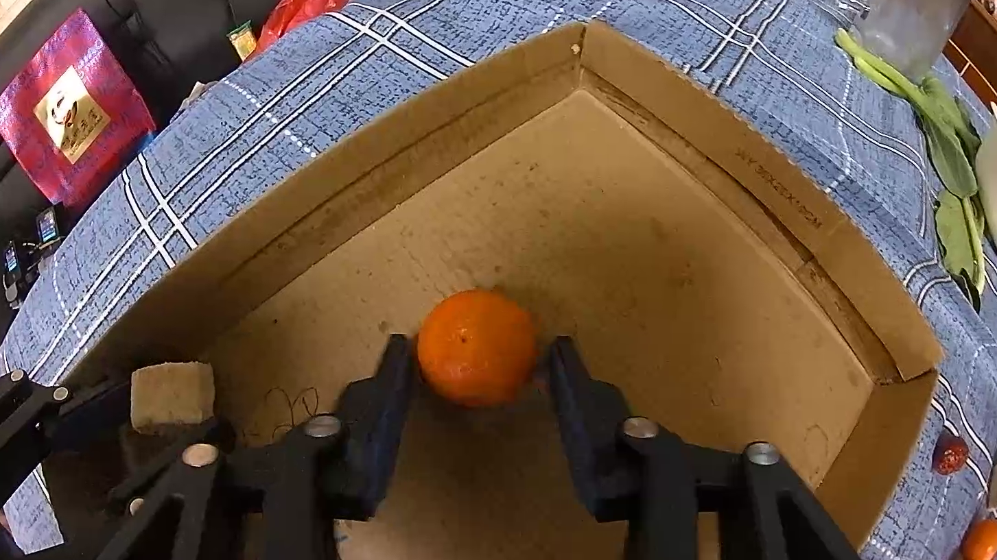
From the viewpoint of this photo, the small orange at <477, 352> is 10.5cm away.
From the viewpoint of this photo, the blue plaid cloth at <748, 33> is 20.5cm away.
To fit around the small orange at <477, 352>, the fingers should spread 3.2cm.
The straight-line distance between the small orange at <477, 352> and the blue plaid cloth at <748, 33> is 25.6cm.
